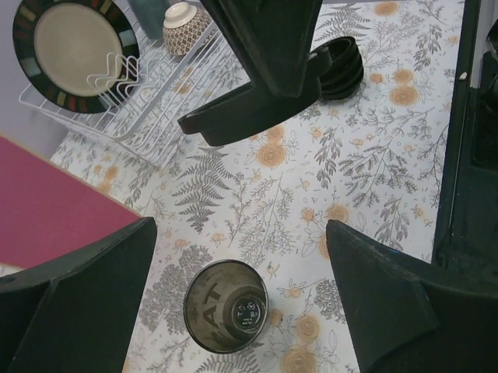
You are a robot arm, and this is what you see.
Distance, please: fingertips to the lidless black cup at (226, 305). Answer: Estimated at 0.269 meters.
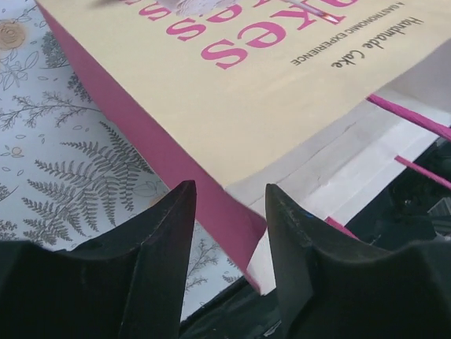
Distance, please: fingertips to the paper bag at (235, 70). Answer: Estimated at 0.065 meters.
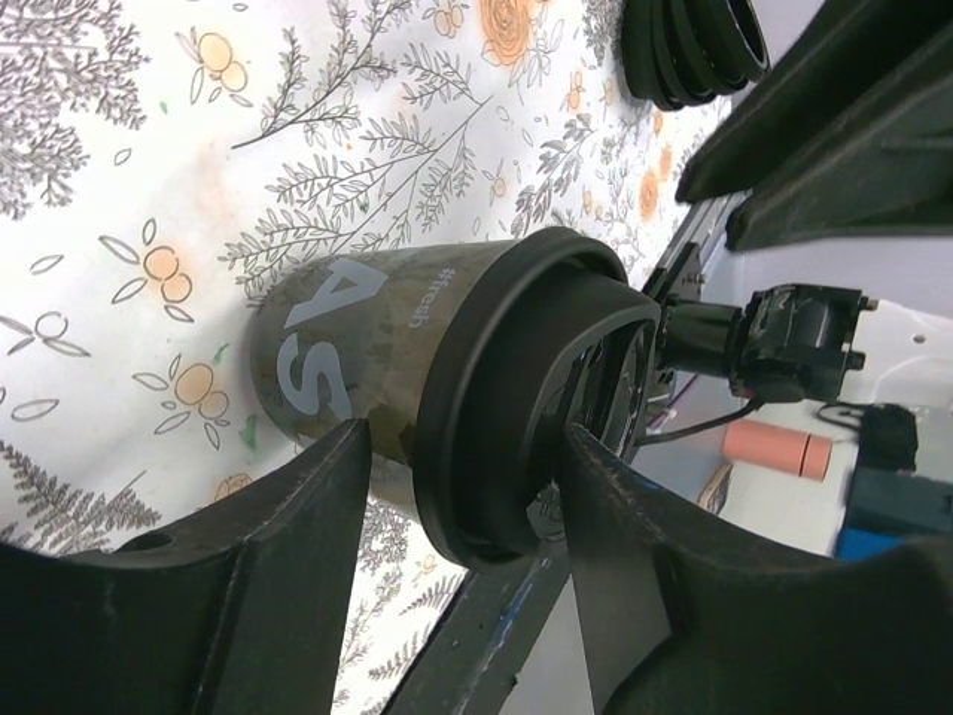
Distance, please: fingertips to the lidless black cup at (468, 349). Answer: Estimated at 0.036 meters.
